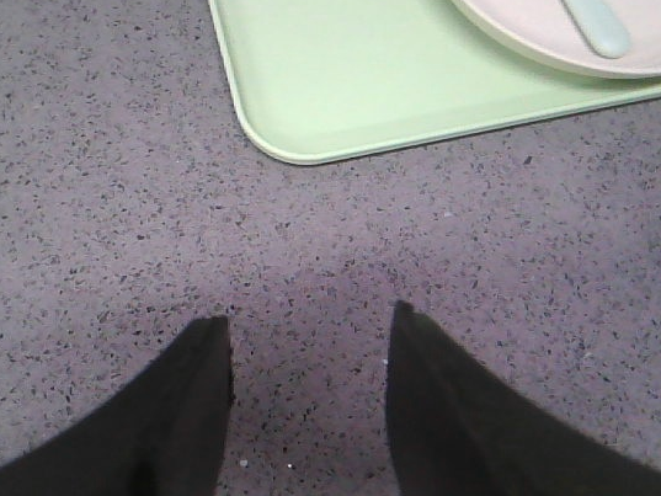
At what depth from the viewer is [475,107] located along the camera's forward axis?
31.2 cm

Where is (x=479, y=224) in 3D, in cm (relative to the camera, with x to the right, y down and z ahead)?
(7.1, -1.1, 29.2)

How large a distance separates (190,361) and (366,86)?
0.792 feet

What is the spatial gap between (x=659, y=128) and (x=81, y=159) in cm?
29.4

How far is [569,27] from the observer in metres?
0.331

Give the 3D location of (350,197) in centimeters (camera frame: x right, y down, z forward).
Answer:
(0.9, -2.4, 29.0)

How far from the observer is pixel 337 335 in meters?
0.267

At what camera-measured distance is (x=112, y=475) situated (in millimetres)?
66

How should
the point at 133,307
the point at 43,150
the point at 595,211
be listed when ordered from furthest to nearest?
the point at 595,211
the point at 43,150
the point at 133,307

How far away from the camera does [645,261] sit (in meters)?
0.295

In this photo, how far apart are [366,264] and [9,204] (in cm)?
16.5

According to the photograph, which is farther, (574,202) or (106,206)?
(574,202)

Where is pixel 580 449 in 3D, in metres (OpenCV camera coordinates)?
(0.029, 0.023, 0.073)

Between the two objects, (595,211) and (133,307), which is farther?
(595,211)

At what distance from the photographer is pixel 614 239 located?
0.297 meters

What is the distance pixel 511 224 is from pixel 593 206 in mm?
44

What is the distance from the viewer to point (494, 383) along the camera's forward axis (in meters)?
0.090

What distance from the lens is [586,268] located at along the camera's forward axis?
0.952 feet

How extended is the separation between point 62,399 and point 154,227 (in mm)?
81

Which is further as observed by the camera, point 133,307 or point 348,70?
point 348,70

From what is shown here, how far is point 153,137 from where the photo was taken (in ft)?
0.950

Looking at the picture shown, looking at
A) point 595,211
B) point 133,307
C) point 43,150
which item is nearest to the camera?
point 133,307

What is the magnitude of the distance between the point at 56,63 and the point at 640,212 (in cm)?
30.1
